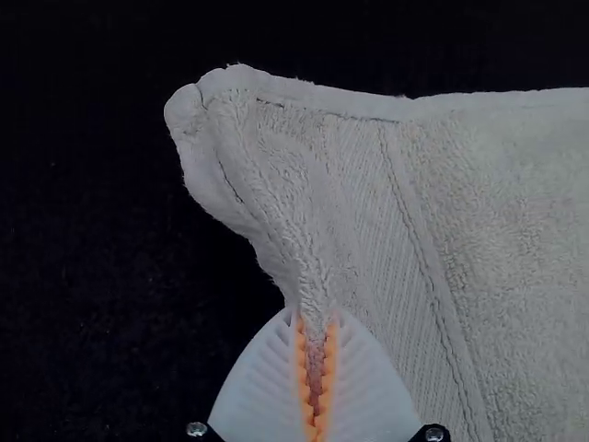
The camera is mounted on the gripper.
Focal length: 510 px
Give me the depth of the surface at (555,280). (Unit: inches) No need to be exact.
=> 6
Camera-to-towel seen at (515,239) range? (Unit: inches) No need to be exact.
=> 6
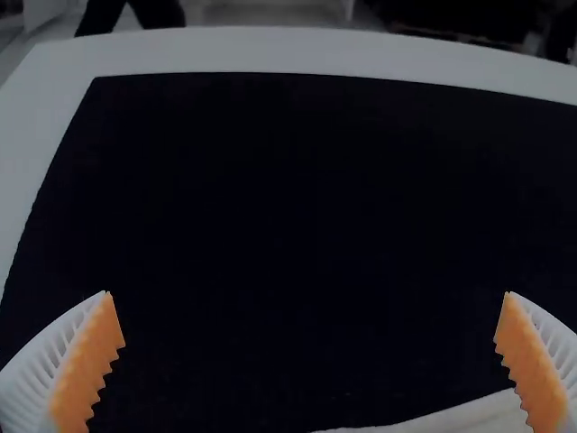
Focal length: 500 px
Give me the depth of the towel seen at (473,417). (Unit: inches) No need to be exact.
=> 14
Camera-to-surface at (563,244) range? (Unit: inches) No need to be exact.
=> 22
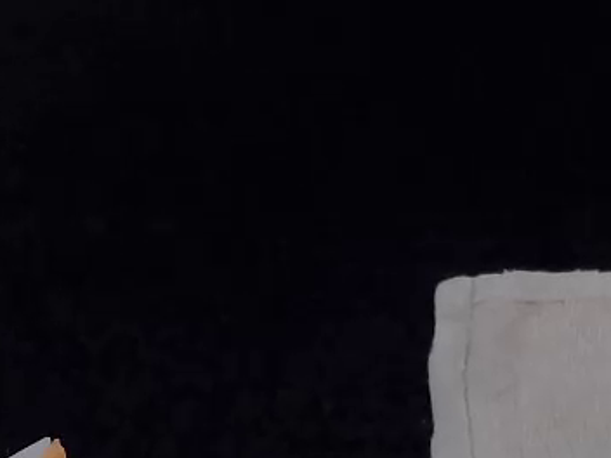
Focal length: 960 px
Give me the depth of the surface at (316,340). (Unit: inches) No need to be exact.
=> 12
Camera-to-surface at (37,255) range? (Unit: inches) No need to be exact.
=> 14
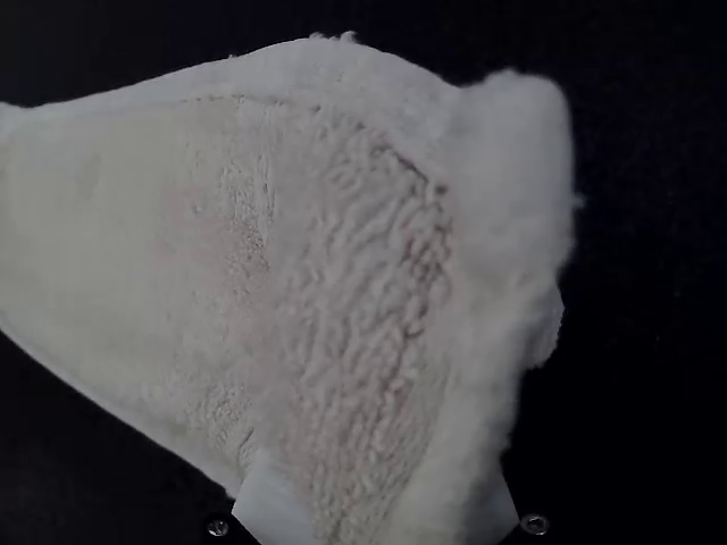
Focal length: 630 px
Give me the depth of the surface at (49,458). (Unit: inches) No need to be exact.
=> 9
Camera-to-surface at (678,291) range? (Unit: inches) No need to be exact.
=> 5
